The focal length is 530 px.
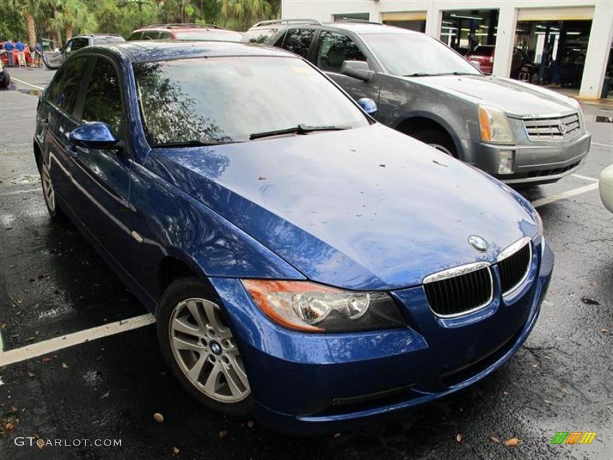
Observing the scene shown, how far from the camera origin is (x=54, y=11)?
42031mm

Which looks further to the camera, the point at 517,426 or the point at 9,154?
the point at 9,154

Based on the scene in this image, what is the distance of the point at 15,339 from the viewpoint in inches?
128

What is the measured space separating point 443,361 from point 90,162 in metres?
2.65

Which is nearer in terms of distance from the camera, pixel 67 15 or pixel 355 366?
pixel 355 366

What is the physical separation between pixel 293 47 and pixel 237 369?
238 inches

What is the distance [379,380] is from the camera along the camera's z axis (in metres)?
2.07

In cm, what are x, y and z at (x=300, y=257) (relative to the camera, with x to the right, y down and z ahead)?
(-2, 11, 218)

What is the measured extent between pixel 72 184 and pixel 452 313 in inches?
121

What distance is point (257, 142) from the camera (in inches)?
126

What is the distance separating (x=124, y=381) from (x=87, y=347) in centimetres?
48

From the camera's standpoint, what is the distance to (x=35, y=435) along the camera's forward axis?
2471 mm

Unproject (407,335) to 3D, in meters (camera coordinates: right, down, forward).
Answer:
(0.40, 0.41, 2.10)

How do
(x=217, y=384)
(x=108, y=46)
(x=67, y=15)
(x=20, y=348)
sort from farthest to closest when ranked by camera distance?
(x=67, y=15), (x=108, y=46), (x=20, y=348), (x=217, y=384)

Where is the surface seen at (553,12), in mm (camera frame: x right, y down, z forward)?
(8700, -7667, 18766)

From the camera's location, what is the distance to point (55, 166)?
14.6 ft

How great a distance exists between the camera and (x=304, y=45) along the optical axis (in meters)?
7.32

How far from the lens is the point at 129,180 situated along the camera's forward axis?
3.03 metres

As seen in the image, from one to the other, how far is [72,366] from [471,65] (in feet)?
19.6

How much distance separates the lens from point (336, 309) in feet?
6.82

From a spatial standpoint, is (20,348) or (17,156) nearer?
(20,348)

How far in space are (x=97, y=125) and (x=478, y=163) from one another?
357 centimetres

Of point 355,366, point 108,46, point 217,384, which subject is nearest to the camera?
point 355,366
